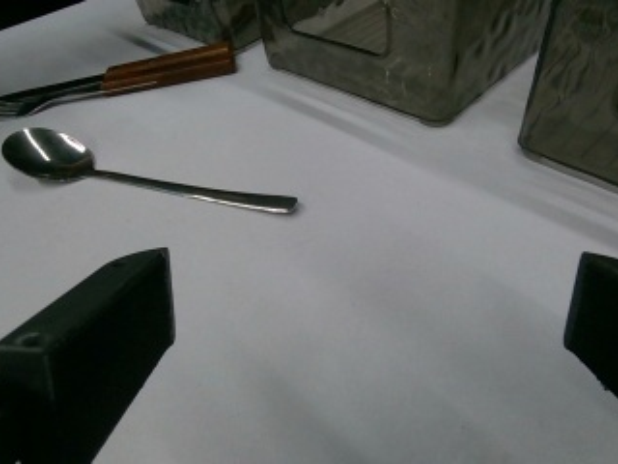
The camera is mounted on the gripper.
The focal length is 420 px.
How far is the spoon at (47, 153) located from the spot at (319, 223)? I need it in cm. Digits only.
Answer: 17.0
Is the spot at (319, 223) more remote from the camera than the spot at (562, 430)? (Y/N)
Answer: Y
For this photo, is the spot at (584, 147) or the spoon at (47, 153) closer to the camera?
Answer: spot at (584, 147)
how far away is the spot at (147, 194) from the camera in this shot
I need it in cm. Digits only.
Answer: 22.4
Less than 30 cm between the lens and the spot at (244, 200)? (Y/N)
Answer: Y
